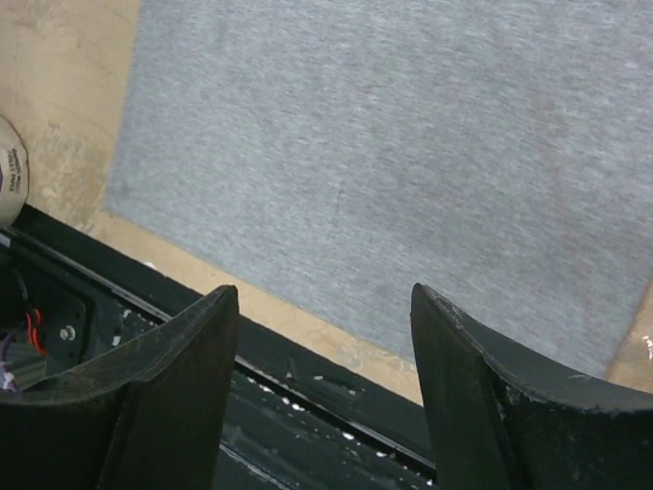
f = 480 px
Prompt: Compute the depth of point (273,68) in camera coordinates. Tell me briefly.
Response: Point (273,68) has a depth from the camera of 12.2 inches.

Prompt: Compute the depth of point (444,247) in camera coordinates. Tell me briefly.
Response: Point (444,247) has a depth from the camera of 10.7 inches.

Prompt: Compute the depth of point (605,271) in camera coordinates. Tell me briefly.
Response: Point (605,271) has a depth from the camera of 9.3 inches.

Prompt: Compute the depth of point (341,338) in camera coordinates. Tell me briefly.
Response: Point (341,338) has a depth from the camera of 12.3 inches.

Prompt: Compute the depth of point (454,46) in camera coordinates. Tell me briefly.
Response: Point (454,46) has a depth from the camera of 10.1 inches.

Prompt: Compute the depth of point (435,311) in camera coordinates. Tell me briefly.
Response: Point (435,311) has a depth from the camera of 4.6 inches.

